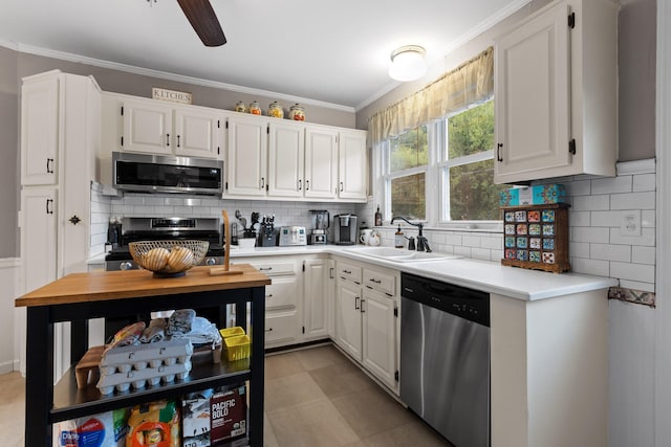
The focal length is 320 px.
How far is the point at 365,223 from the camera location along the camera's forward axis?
148 inches

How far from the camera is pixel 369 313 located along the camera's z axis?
2387 millimetres

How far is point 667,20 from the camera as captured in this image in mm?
1388

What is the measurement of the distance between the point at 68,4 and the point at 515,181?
3.01 metres

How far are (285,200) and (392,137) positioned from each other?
50.9 inches

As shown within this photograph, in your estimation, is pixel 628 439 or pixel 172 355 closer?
pixel 172 355

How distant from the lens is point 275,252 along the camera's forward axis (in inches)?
111

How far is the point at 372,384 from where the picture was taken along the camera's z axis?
2.35m

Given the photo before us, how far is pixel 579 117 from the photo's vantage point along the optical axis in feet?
4.73

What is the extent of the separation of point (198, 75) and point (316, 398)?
3043 millimetres

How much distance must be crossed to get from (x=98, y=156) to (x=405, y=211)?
2734mm

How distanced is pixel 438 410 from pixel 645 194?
57.1 inches

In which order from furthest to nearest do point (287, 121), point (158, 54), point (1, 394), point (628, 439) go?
point (287, 121), point (158, 54), point (1, 394), point (628, 439)

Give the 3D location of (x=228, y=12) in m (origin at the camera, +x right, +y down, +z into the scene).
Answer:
(-0.72, -1.42, 2.13)

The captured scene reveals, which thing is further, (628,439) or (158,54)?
(158,54)

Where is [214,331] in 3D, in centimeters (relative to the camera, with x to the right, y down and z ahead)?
(-56, 50, 146)

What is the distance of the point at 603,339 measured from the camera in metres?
1.51

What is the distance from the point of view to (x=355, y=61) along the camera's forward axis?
9.18ft

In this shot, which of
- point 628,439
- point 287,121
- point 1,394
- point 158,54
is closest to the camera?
point 628,439

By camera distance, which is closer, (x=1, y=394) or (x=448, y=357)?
(x=448, y=357)

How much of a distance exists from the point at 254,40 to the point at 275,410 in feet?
8.80

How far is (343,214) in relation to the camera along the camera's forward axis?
3.90m

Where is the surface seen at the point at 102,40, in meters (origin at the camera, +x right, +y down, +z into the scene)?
(-1.84, -1.45, 2.50)
